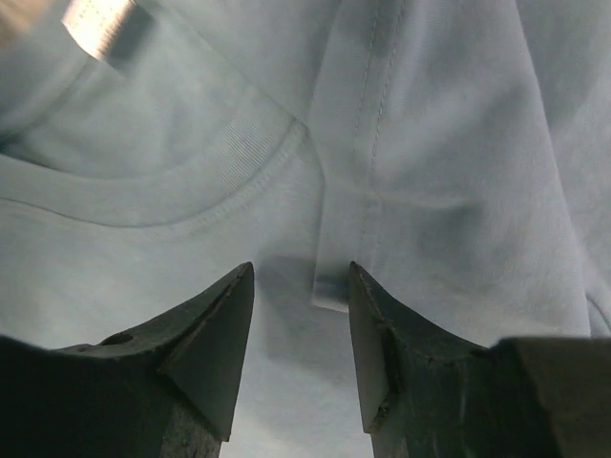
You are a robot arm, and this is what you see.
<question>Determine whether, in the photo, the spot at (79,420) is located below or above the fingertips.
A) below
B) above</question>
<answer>A</answer>
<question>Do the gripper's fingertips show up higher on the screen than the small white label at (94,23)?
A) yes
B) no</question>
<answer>B</answer>
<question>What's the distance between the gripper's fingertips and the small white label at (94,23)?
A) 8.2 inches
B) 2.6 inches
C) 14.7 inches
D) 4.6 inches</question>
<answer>D</answer>
